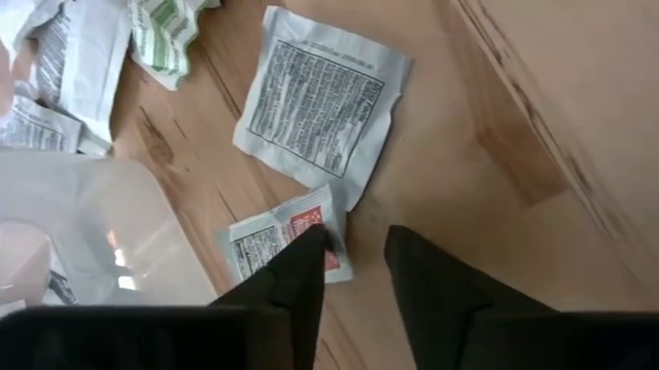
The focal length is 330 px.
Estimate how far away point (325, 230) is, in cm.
10.2
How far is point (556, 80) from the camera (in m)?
0.080
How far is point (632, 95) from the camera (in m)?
0.075
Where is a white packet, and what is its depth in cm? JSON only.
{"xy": [312, 128], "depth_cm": 10.6}
